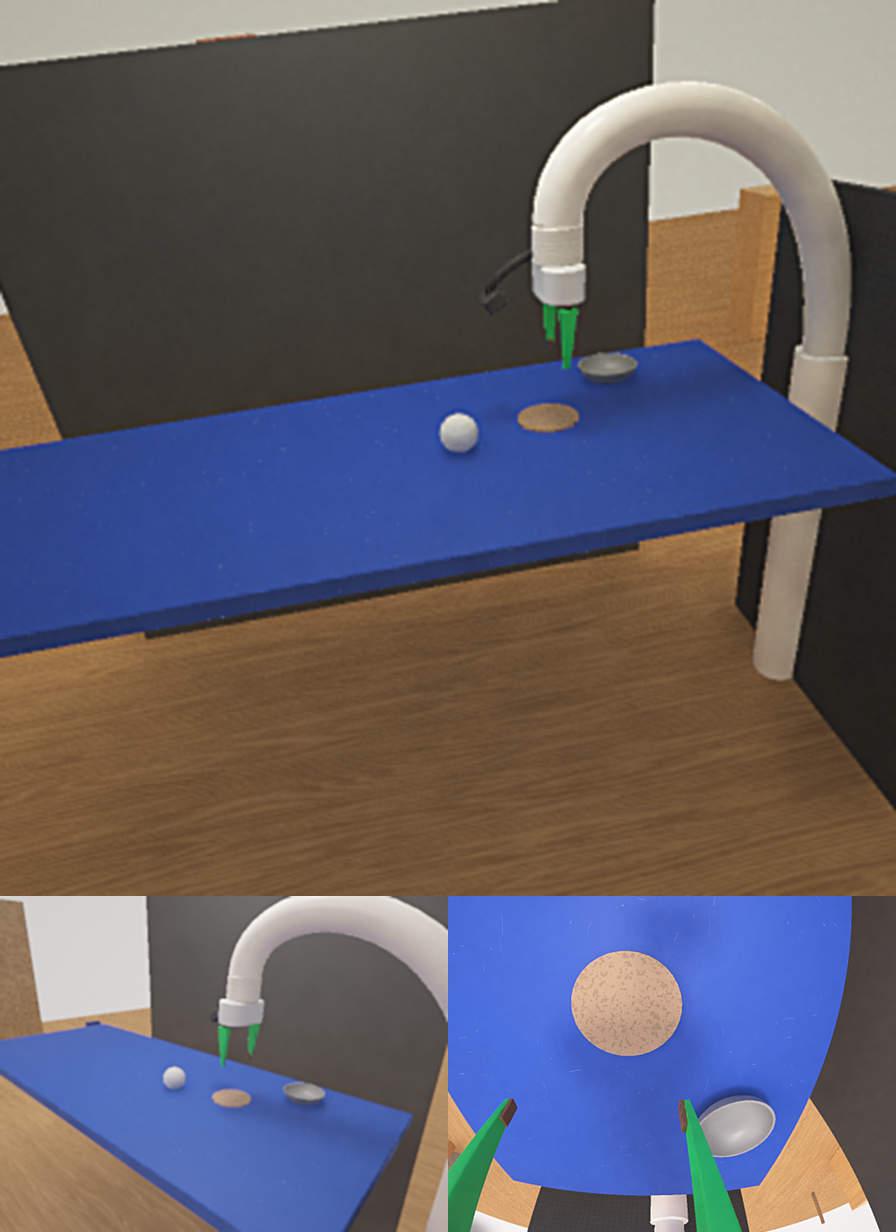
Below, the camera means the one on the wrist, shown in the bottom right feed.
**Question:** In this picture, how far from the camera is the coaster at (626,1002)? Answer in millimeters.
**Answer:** 182 mm

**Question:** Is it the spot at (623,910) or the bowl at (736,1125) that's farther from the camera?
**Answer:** the bowl at (736,1125)

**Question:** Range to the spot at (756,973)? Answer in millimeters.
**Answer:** 179 mm

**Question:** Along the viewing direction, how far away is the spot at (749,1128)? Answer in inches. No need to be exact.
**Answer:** 11 in

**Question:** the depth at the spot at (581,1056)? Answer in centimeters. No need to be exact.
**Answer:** 21 cm

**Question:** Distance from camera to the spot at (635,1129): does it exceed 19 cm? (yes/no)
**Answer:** yes

